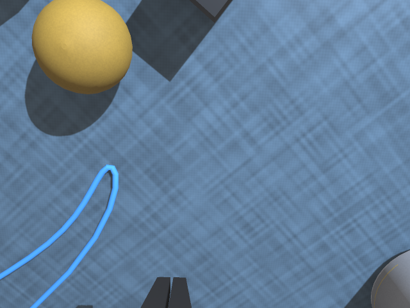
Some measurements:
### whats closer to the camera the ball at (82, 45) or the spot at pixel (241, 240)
ball at (82, 45)

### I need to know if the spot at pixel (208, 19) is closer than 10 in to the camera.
yes

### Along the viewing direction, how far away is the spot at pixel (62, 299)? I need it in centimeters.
23.6

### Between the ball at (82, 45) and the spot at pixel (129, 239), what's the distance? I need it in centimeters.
13.0

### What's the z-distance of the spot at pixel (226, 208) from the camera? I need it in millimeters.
211

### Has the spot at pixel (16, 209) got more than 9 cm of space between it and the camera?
yes

